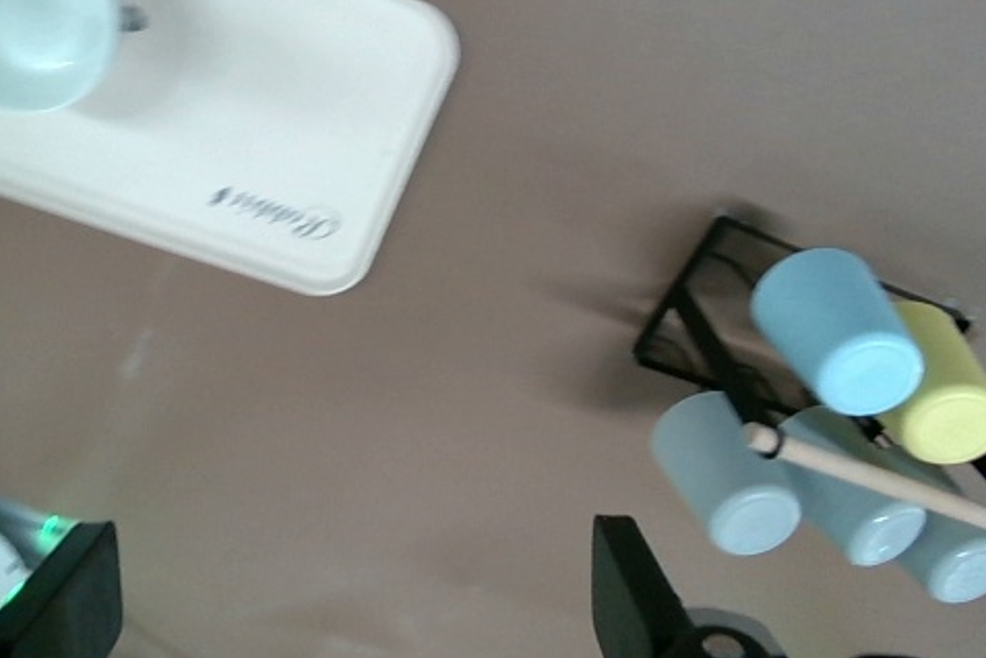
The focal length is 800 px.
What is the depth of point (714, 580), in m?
0.741
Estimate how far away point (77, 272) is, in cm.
57.7
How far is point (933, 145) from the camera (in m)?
0.552
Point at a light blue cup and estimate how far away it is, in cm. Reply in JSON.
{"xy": [821, 305], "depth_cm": 45.9}
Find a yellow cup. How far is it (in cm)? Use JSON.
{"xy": [953, 419], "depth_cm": 44.9}
